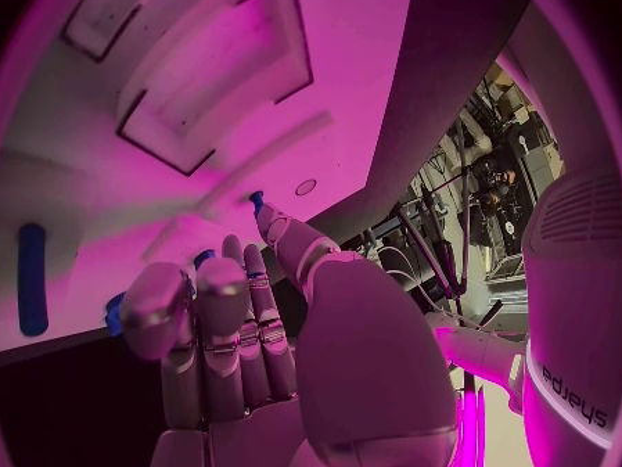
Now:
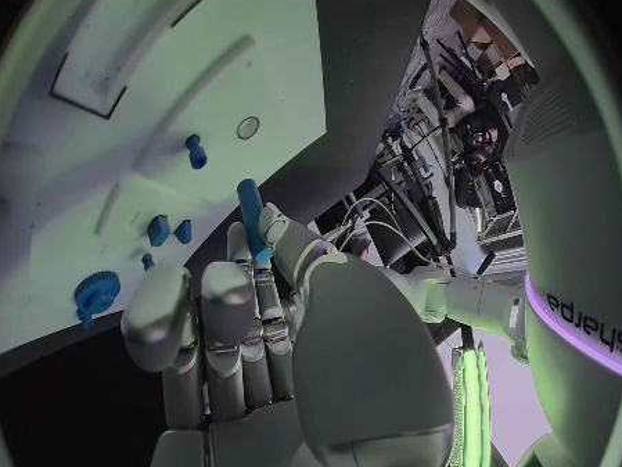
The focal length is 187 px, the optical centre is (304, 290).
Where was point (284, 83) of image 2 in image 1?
[344, 152]
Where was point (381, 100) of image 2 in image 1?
[416, 160]
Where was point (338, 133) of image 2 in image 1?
[374, 185]
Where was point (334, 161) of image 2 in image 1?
[363, 206]
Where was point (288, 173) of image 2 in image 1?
[323, 217]
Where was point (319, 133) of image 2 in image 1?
[359, 187]
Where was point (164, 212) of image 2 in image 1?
[213, 248]
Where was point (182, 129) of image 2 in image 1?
[250, 185]
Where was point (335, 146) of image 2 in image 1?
[368, 195]
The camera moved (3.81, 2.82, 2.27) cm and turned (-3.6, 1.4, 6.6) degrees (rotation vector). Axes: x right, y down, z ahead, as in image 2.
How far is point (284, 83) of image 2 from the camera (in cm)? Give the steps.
Same point in image 1: (344, 152)
Lens distortion: too large to triangulate
Depth: about 12.3 cm
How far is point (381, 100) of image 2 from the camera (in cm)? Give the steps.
Same point in image 1: (416, 160)
Lens distortion: too large to triangulate
Depth: about 21.9 cm
